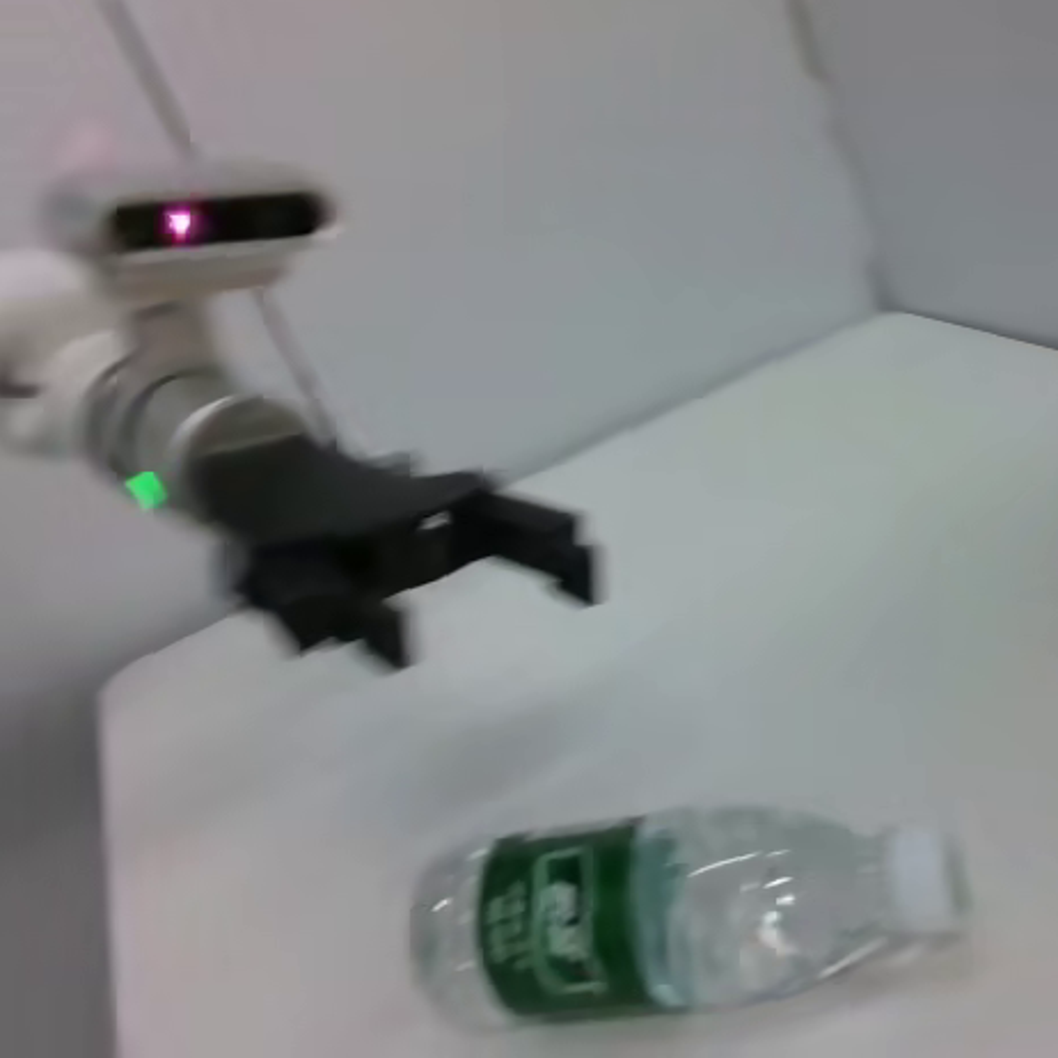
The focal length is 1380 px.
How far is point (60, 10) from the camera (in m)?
0.750
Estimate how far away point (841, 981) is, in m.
0.440
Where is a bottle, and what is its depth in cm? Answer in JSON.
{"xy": [674, 910], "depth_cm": 42.1}
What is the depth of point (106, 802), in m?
0.709
